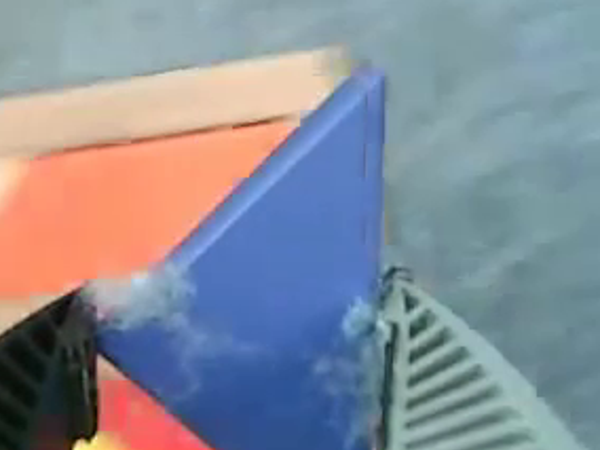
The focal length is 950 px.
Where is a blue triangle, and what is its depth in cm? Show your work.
Pixel: (273, 273)
Opposite edges: (102, 307), (370, 319)
Apparent size = sqrt((370 - 102)**2 + (319 - 307)**2) = 268 px
Actual size ~ 3.5 cm
Distance = focal length * actual size / apparent size = 950 * 3.5 / 268 = 12.4 cm
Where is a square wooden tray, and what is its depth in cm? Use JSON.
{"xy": [15, 121], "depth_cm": 17.3}
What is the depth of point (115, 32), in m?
0.175
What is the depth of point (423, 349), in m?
0.110
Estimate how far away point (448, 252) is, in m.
0.174
